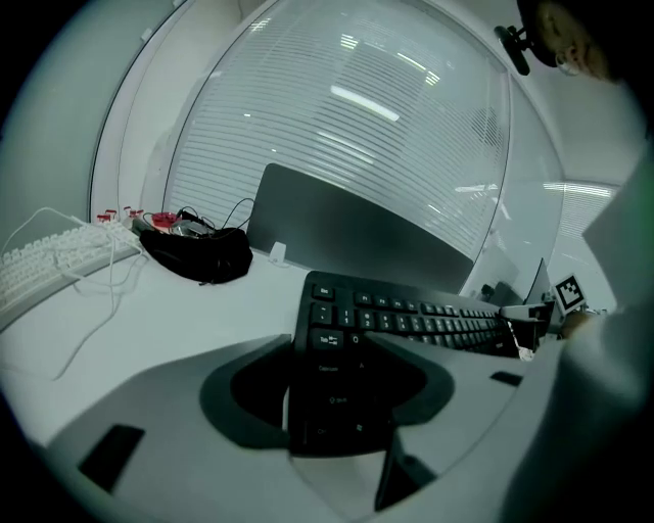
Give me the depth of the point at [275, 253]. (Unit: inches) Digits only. 16.3
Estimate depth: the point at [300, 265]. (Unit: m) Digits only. 0.442
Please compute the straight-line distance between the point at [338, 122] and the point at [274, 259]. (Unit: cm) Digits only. 43.3
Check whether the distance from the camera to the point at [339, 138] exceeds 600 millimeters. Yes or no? No.
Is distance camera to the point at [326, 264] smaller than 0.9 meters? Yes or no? Yes.
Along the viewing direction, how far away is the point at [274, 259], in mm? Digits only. 416
